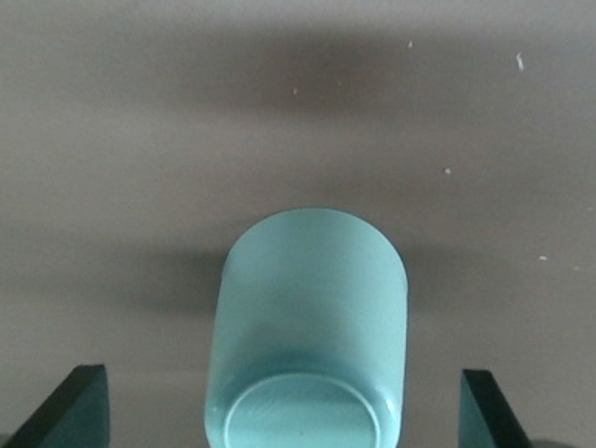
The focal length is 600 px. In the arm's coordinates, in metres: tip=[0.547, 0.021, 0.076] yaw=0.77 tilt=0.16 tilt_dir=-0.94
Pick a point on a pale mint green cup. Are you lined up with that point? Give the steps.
Pale mint green cup: at (306, 363)
Spot straight below the gripper: (290, 383)
Error right in the picture ≈ 0.005 m
Error up in the picture ≈ 0.011 m
Picture right, in the arm's axes = (cos(yaw), sin(yaw)) = (cos(0.77), sin(0.77)) = (0.718, 0.696)
Picture up, in the arm's axes = (-sin(yaw), cos(yaw)) = (-0.696, 0.718)
Move = error right * picture right + error up * picture up = 0.005 * (0.718, 0.696) + 0.011 * (-0.696, 0.718) = (-0.004, 0.011) m
New position = tip + move = (0.547, 0.021) + (-0.004, 0.011) = (0.543, 0.032) m
Length of the move = sqrt((-0.004)^2 + 0.011^2) = 0.012 m
Lined up (within 0.02 m)? 0.012 < 0.02, so yes
